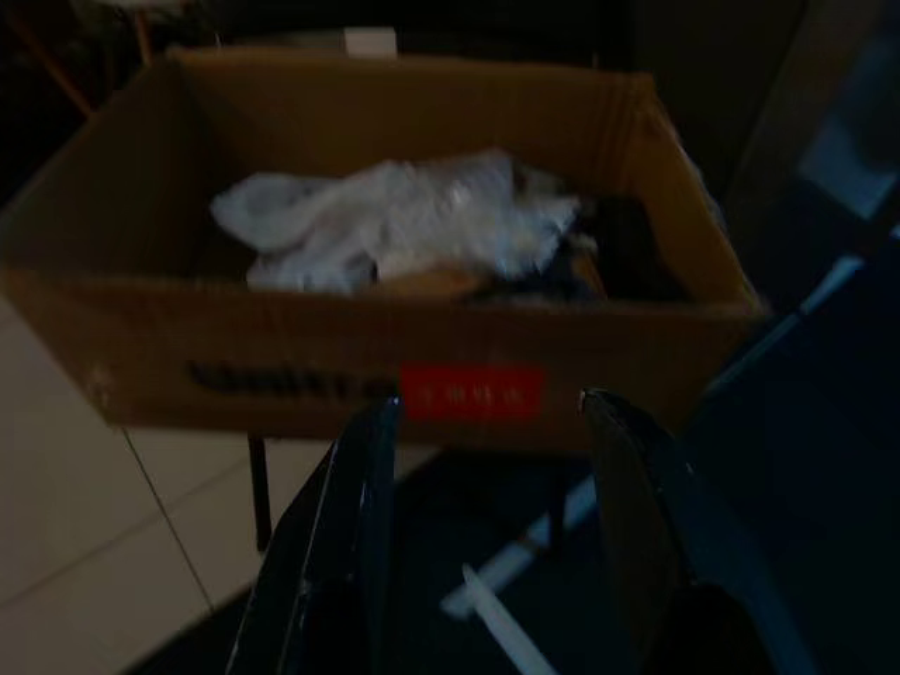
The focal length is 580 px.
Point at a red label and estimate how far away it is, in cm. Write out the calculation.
Location: (467, 393)
Opposite edges: (399, 393), (543, 395)
Apparent size = √((543 − 399)² + (395 − 393)²) = 144 px
Physical size ≈ 9.7 cm
Depth = focal length × physical size ÷ apparent size = 580 × 9.7 ÷ 144 = 39.1 cm
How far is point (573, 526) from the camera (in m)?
0.802
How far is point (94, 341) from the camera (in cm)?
36.9
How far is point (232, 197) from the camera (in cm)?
55.4
